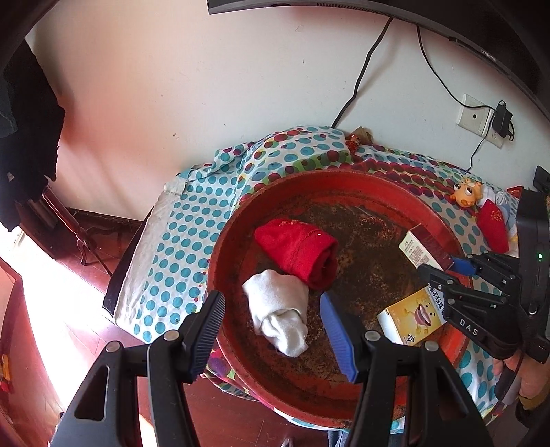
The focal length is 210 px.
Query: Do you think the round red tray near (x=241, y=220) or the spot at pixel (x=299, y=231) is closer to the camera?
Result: Closer: the spot at pixel (x=299, y=231)
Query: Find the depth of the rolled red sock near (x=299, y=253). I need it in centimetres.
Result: About 20.0 cm from the camera.
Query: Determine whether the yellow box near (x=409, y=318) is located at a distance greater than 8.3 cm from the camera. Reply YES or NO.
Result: YES
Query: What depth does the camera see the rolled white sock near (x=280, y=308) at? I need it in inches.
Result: I'd estimate 6.6 in.
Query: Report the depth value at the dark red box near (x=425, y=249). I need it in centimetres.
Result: The camera is 17.6 cm from the dark red box near (x=425, y=249).
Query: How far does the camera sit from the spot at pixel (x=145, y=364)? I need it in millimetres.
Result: 60 mm or so.
